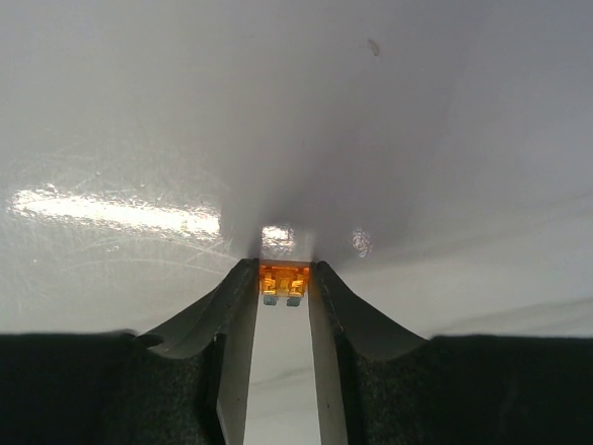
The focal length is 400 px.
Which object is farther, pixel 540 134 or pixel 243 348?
pixel 540 134

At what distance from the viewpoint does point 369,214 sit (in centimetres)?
14.3

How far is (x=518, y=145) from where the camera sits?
0.427ft

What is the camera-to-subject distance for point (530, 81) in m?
0.120

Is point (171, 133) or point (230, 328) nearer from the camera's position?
point (230, 328)

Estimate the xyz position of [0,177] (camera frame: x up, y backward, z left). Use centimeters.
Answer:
(1.5, -13.2, 10.1)

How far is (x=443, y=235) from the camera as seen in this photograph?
148 millimetres

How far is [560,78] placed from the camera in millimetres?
119

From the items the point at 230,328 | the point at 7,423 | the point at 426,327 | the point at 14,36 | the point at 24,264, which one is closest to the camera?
the point at 7,423

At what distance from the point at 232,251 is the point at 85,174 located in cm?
5.7

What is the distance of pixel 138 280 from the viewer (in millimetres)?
156

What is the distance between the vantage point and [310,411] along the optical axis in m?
0.203

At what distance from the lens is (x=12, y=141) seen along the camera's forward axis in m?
0.126

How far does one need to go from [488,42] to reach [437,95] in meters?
0.019

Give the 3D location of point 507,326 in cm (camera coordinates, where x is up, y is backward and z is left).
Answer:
(-4.5, -17.3, -9.2)

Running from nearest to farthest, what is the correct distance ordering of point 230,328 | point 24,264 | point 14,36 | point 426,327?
1. point 230,328
2. point 14,36
3. point 24,264
4. point 426,327

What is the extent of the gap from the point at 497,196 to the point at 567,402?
0.399 feet

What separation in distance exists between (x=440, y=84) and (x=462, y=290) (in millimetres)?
85

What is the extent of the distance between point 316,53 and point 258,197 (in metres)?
0.050

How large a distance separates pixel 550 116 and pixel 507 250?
52mm

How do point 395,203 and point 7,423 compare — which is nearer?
point 7,423

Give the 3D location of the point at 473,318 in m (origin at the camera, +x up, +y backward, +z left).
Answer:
(-0.041, -0.170, -0.076)

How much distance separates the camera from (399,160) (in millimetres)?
132
